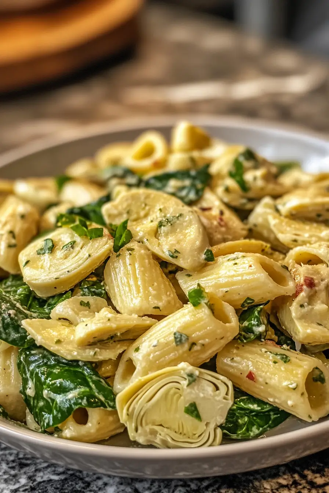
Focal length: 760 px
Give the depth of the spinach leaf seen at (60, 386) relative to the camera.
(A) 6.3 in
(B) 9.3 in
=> (B) 9.3 in
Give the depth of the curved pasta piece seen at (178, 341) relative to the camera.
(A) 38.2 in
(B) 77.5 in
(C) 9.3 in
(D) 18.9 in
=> (C) 9.3 in
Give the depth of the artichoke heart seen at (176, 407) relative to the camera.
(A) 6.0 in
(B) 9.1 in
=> (B) 9.1 in
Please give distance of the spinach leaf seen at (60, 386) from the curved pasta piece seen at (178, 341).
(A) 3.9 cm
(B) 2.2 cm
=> (A) 3.9 cm
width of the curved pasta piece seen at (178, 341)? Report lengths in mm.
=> 17 mm
